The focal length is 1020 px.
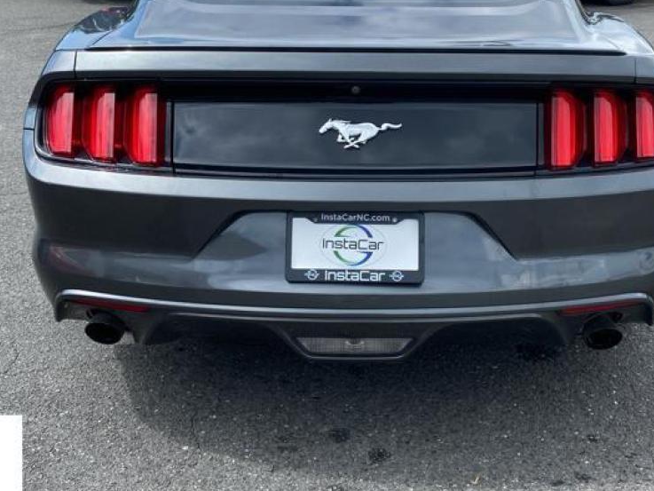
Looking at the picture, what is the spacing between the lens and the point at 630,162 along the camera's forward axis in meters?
2.89

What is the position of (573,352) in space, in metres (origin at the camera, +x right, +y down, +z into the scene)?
(0.87, 0.38, 3.62)

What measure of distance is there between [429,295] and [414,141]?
42 cm

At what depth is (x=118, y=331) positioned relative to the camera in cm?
300

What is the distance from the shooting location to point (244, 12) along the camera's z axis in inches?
124

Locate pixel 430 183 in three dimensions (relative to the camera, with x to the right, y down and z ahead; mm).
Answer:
(282, -169, 2768)

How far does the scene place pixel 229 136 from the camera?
279 centimetres

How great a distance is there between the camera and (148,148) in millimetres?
2818

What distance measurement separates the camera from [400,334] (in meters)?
2.79

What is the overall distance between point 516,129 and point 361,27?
555mm

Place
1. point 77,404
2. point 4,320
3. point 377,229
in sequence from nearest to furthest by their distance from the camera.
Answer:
point 377,229
point 77,404
point 4,320

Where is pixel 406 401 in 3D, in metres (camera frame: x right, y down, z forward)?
(0.25, 0.49, 3.30)

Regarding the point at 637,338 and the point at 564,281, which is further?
the point at 637,338

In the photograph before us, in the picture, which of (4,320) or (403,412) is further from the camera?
(4,320)

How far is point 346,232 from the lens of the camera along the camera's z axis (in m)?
2.76

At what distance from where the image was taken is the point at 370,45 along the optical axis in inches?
109

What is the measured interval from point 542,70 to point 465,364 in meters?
1.19

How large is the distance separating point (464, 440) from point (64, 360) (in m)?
1.41

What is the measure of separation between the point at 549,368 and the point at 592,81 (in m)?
1.13

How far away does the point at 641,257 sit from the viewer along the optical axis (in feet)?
9.51

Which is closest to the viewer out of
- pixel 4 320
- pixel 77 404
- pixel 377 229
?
pixel 377 229

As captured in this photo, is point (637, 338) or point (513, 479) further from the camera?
point (637, 338)

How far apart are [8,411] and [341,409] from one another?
102 centimetres
